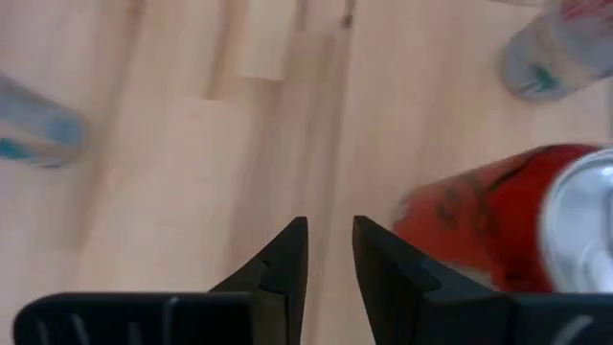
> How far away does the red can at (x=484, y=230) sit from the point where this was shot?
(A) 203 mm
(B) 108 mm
B
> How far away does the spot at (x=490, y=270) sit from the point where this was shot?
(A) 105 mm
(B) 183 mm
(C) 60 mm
A
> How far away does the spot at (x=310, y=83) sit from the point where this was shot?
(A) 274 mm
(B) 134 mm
A
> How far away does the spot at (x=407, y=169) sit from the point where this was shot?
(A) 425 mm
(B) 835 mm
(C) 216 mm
C
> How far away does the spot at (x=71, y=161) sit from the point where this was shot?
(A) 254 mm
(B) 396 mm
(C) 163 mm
A
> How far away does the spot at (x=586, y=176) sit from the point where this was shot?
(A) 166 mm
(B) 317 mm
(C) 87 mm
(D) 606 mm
C
